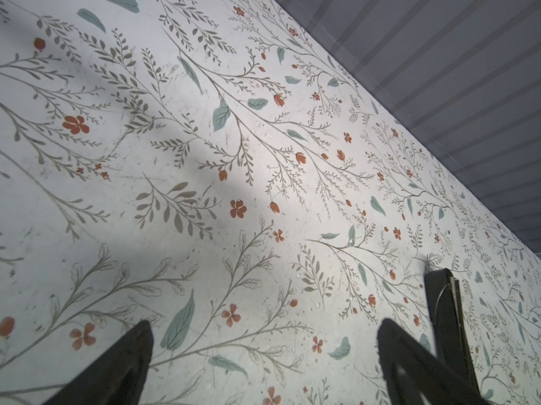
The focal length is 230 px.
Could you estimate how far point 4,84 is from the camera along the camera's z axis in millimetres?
141

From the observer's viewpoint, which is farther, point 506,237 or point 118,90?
point 506,237

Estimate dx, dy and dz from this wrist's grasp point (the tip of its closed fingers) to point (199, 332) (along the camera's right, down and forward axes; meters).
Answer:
(-0.045, 0.032, 0.060)

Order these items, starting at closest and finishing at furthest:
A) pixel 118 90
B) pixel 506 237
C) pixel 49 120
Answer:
pixel 49 120 < pixel 118 90 < pixel 506 237

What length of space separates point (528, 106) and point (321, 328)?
52.6 centimetres

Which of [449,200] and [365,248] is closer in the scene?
[365,248]

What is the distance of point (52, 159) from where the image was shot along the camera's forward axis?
0.465 ft

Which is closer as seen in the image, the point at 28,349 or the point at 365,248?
the point at 28,349

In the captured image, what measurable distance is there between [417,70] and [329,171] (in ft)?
0.975

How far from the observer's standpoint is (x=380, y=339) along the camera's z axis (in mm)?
94

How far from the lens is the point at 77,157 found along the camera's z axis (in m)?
0.149

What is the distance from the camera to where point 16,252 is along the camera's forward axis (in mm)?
120

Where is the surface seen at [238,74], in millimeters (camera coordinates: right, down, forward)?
(-37, -136, 257)

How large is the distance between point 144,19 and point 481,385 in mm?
560

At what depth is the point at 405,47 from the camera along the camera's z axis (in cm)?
39.6

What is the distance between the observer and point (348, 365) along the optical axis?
0.207m

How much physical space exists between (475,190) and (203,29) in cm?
68.3

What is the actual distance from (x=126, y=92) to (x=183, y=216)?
107 millimetres

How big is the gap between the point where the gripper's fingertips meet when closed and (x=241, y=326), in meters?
0.085

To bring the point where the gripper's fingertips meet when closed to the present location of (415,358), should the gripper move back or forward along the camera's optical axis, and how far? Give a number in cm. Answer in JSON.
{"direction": "back", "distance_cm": 2.1}

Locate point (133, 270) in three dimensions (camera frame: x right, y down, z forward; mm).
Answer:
(-89, 41, 145)

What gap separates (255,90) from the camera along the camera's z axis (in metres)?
0.262

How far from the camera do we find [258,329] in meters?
0.176

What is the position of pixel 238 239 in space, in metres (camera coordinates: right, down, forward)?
(-0.027, 0.029, 0.192)

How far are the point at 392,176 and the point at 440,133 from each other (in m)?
0.234

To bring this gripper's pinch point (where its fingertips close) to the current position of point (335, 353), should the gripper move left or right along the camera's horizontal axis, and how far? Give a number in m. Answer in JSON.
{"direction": "right", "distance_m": 0.061}

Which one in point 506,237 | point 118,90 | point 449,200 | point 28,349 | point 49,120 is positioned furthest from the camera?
point 506,237
